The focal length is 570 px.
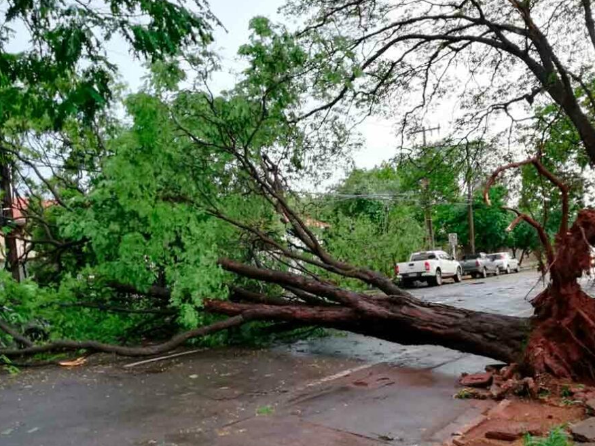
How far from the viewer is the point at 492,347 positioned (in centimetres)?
769

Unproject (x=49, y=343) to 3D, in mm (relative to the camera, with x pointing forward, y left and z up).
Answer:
(8854, 3792, -1852)

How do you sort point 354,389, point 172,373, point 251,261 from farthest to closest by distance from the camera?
point 251,261 > point 172,373 > point 354,389

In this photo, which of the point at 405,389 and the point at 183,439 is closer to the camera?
the point at 183,439

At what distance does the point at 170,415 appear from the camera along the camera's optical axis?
636 centimetres

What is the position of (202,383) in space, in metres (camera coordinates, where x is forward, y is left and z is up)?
(7.95, 1.31, -2.22)

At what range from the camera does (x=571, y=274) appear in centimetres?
674

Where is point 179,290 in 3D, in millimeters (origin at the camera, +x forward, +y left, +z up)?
(8664, 1773, -1023)

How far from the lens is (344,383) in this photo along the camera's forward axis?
25.4 feet

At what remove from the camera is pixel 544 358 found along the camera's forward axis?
22.1ft

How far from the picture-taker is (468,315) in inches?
327

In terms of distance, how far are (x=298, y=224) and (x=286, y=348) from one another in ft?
7.74

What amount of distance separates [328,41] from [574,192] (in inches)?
296

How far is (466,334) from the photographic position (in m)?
7.98

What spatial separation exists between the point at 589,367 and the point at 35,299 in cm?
801

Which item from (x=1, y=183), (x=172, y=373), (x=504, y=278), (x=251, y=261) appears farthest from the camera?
(x=504, y=278)

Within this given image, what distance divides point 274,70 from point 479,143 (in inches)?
305

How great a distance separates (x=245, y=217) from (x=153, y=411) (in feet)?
14.1

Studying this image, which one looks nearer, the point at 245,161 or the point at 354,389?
the point at 354,389

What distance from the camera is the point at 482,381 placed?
278 inches

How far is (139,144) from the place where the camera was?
8323 millimetres

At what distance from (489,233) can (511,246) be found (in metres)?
4.22

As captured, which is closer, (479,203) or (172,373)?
(172,373)
